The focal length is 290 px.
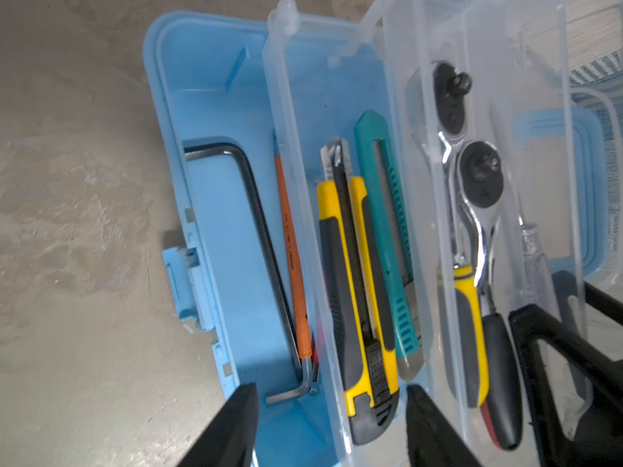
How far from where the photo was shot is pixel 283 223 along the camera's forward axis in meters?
0.25

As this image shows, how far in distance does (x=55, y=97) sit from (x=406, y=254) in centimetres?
23.2

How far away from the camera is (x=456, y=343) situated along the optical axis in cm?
12.9

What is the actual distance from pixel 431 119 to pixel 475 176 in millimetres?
34

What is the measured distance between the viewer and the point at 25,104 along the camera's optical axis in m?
0.18

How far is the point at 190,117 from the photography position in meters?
0.22

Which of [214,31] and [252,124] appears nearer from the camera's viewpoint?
[214,31]

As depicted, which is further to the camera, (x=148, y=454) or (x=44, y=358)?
(x=148, y=454)

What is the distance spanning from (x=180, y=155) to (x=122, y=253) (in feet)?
0.31

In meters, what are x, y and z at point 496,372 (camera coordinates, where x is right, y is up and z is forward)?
(0.093, -0.065, 0.140)

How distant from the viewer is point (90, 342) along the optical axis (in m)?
0.20

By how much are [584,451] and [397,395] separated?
0.09 metres

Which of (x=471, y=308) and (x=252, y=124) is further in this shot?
(x=252, y=124)

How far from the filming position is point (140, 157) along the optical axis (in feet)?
0.68

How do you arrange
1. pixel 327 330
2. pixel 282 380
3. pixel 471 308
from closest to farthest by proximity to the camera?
1. pixel 471 308
2. pixel 327 330
3. pixel 282 380

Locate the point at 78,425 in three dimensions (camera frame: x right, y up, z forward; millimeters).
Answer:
(-146, -113, 193)

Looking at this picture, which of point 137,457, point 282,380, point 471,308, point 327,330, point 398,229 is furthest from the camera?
point 282,380

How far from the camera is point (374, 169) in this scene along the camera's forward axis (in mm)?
173

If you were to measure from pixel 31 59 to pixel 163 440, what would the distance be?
244 millimetres

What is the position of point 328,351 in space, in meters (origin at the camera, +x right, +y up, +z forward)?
(0.009, -0.058, 0.153)

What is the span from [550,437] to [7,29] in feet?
1.15

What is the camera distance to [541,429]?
0.13m

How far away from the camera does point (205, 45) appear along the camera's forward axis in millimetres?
173
